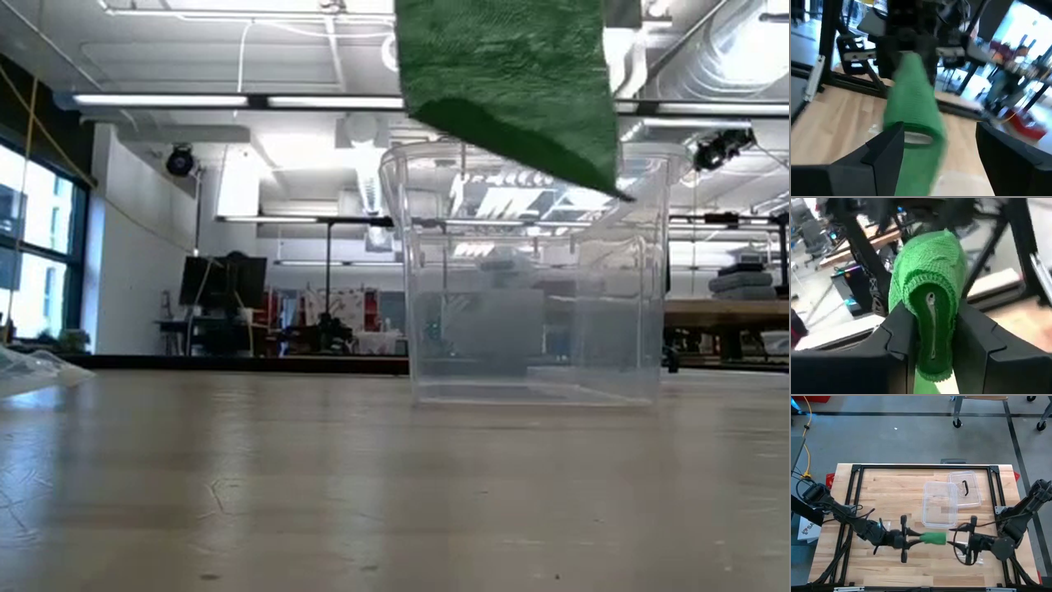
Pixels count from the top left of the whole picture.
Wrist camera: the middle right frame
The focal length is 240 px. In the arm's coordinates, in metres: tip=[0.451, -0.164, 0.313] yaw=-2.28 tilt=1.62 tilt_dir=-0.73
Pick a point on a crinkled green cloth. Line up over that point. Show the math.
Crinkled green cloth: pixel (926, 296)
Where the gripper would land: (932, 306)
Error right in the picture ≈ 0.001 m
Error up in the picture ≈ -0.021 m, after correcting for the viewing angle (in raw pixels, the point is above the landing spot)
Picture right, in the arm's axes = (cos(yaw), sin(yaw)) = (cos(-2.28), sin(-2.28)) = (-0.651, -0.759)
Picture up, in the arm's axes = (-sin(yaw), cos(yaw)) = (0.759, -0.651)
Move = error right * picture right + error up * picture up = 0.001 * (-0.651, -0.759) + (-0.021) * (0.759, -0.651) = (-0.017, 0.013) m
New position = tip + move = (0.451, -0.164) + (-0.017, 0.013) = (0.434, -0.151) m
Length of the move = sqrt((-0.017)^2 + 0.013^2) = 0.021 m
Lined up before the move (within 0.02 m)? 0.021 >= 0.02, so no
